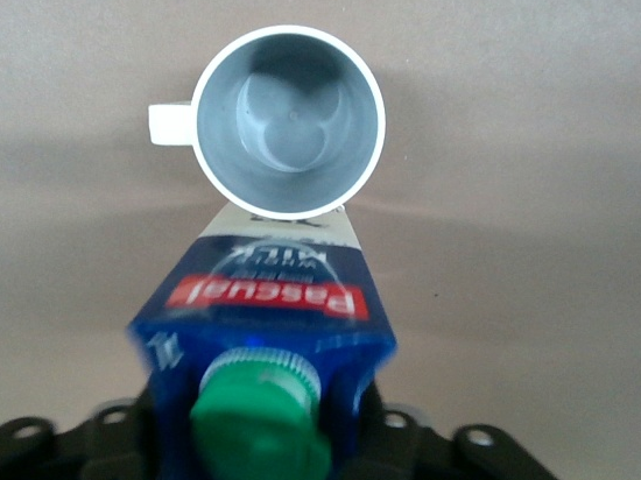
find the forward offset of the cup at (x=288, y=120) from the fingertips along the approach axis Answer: Looks like 131 mm.
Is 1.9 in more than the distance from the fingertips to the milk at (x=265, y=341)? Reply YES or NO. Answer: NO
